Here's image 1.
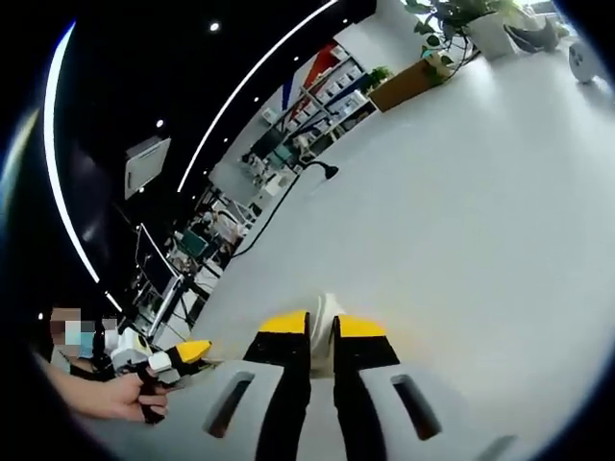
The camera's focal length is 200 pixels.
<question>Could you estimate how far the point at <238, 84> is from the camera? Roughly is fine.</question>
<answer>Roughly 3.5m</answer>
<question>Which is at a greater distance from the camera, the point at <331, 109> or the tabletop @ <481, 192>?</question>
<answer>The point at <331, 109></answer>
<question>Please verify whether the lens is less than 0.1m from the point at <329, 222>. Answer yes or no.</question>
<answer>No</answer>
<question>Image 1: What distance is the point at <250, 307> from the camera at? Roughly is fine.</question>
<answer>Roughly 0.3m</answer>
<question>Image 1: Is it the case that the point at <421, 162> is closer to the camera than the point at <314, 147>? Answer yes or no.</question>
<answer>Yes</answer>
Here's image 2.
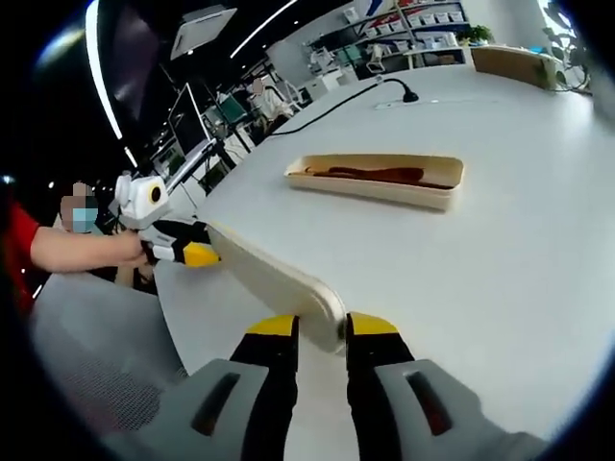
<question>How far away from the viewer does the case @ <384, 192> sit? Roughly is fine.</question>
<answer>Roughly 0.2m</answer>
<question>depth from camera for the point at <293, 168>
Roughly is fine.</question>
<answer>Roughly 0.3m</answer>
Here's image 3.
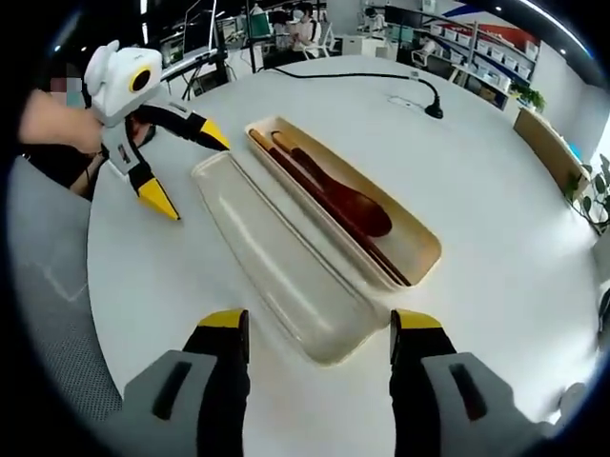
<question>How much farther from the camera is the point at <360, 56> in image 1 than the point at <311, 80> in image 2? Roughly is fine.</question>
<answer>0.7m</answer>
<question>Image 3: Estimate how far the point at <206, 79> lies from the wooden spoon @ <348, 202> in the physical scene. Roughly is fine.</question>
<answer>Roughly 2.3m</answer>
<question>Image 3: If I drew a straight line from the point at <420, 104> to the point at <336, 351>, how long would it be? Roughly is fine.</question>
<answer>Roughly 0.4m</answer>
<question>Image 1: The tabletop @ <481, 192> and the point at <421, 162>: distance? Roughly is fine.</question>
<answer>Roughly 0.1m</answer>
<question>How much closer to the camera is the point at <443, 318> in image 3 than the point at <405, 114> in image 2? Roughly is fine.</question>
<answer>0.2m</answer>
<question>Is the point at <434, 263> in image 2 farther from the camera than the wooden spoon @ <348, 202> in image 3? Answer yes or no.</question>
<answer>No</answer>
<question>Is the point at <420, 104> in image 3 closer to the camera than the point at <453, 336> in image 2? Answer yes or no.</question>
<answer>No</answer>
